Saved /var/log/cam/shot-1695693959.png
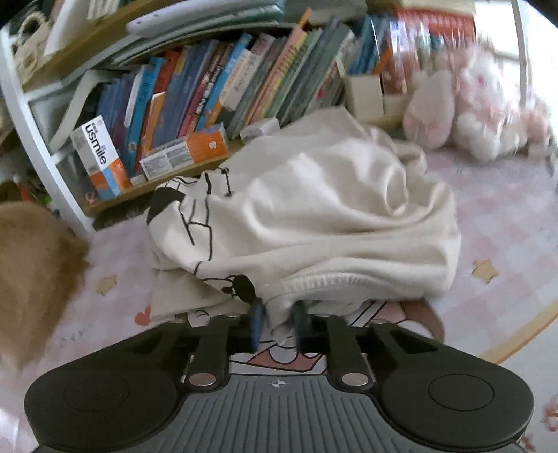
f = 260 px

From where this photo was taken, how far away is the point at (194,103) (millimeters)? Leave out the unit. 375
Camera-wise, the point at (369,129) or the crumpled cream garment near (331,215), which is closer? crumpled cream garment near (331,215)
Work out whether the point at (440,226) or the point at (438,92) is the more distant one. point at (438,92)
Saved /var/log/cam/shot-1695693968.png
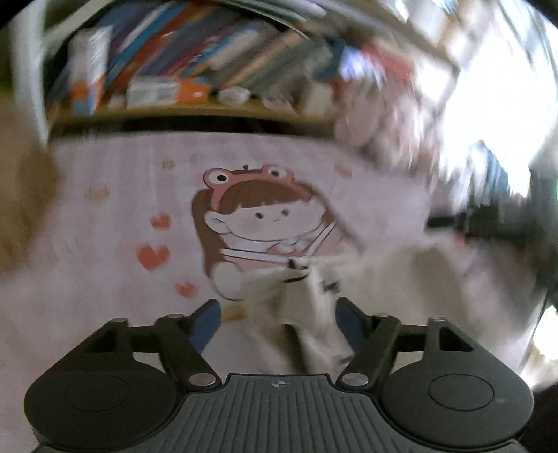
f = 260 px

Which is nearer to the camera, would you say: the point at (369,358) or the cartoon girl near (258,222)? point at (369,358)
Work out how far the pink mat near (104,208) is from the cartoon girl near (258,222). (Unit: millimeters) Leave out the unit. 205
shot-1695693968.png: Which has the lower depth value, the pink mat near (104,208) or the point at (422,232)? pink mat near (104,208)
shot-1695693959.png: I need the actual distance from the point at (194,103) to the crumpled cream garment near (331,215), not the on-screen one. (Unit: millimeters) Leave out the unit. 333
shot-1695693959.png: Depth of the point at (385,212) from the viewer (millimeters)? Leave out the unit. 187
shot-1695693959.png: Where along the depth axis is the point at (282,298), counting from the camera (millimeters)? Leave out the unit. 143
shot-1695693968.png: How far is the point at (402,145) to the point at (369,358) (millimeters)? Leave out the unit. 581
